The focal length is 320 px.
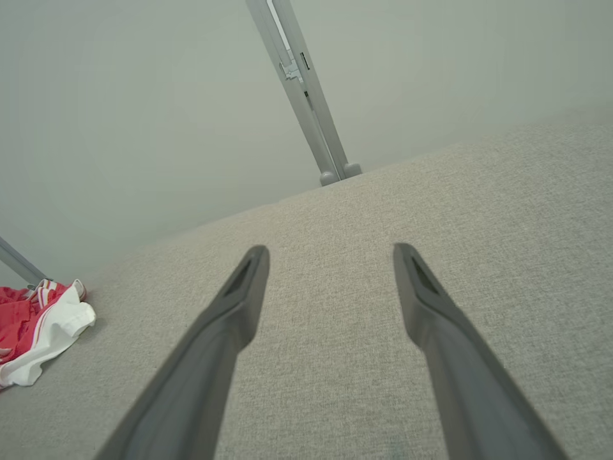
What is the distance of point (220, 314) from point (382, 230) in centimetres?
23.5

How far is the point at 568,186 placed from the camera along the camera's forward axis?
9.84 inches

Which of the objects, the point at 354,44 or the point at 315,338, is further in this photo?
the point at 354,44

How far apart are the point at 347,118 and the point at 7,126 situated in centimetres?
75.2

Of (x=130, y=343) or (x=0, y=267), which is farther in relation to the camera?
(x=0, y=267)

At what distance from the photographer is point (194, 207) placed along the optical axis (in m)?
0.800

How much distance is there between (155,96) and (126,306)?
47.4 centimetres

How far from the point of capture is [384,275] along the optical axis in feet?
0.823

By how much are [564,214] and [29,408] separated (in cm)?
50.7

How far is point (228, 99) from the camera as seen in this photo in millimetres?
655

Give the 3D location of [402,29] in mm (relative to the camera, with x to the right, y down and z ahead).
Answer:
(176, -368, 561)

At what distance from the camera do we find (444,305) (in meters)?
0.080

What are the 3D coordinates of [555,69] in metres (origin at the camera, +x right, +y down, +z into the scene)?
(0.440, -0.284, 0.524)

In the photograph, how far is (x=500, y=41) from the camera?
0.524 m

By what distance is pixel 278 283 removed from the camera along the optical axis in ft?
0.962

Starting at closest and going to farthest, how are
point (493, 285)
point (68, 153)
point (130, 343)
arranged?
1. point (493, 285)
2. point (130, 343)
3. point (68, 153)

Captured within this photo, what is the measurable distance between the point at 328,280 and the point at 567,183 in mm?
220

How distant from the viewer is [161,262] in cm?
42.8

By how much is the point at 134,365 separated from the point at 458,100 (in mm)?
683

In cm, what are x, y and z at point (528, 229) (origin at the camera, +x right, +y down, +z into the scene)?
(17.0, 0.0, 23.2)

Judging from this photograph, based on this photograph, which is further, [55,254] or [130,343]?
[55,254]

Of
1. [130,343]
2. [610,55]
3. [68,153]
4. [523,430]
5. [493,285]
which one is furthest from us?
[68,153]

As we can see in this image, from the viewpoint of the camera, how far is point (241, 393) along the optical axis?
0.221 metres
